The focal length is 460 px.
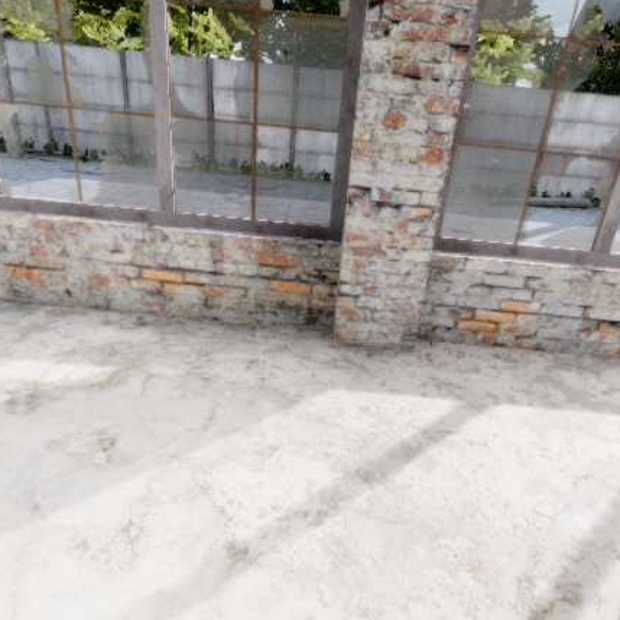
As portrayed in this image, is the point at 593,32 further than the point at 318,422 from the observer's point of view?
Yes

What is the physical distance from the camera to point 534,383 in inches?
123

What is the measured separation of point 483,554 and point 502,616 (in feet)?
0.82

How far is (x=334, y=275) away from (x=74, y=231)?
1.92m

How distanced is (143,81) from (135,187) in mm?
5463

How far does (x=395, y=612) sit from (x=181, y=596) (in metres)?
0.77

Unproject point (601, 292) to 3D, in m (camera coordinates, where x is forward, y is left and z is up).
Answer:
(3.31, -2.15, 0.13)

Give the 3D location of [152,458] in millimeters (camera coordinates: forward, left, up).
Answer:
(2294, 758, -717)

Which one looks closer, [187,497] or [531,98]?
[187,497]

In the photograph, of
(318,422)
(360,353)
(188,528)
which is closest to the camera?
(188,528)

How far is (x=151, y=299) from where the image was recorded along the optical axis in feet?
11.8

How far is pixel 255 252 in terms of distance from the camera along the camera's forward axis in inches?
133

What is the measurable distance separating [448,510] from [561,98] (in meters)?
17.9

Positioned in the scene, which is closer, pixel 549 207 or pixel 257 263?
pixel 257 263

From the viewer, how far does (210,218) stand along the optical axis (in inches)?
134

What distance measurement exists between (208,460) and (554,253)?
276cm

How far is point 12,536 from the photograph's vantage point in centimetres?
188

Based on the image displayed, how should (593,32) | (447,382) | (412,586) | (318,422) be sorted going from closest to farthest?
(412,586), (318,422), (447,382), (593,32)

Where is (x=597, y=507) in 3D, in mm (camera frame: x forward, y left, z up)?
(2171, -1368, -938)

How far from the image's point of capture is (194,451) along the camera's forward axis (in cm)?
235

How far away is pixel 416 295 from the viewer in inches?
126

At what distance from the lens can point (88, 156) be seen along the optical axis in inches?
682

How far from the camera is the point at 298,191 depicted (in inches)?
581
